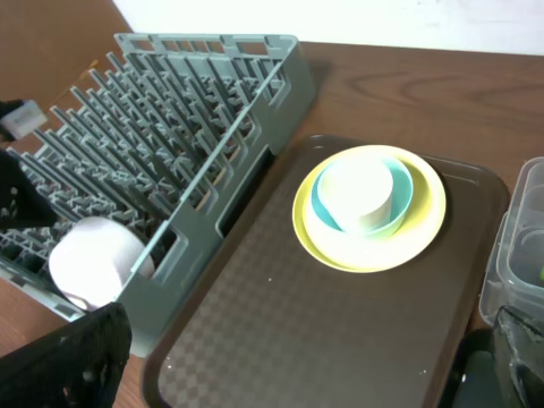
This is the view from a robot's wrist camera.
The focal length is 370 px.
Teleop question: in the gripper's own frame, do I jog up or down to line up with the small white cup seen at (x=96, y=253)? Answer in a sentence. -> In the tool frame, the vertical direction toward the small white cup seen at (x=96, y=253) is down.
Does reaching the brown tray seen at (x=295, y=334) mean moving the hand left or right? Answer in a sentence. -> Aligning the TCP with the brown tray seen at (x=295, y=334) requires a shift to the left.
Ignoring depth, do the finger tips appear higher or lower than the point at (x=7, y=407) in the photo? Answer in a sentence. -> In the photo, the finger tips appear higher than the point at (x=7, y=407).
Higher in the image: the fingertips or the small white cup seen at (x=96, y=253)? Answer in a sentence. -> The small white cup seen at (x=96, y=253) is higher in the image.
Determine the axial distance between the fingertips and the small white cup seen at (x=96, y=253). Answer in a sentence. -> The small white cup seen at (x=96, y=253) lies ahead of the gripper tips, along the gripper axis, by 27.5 cm.
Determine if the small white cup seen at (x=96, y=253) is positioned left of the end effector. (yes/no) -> Yes.
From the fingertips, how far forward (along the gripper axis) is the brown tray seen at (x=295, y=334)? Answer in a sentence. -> Along the tool axis, the brown tray seen at (x=295, y=334) sits beyond the tool tip by 23.0 cm.
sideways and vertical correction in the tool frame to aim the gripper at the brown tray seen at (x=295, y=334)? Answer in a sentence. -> Aligning the claw with the brown tray seen at (x=295, y=334) in the gripper frame takes 1.3 cm left and 22.3 cm down.
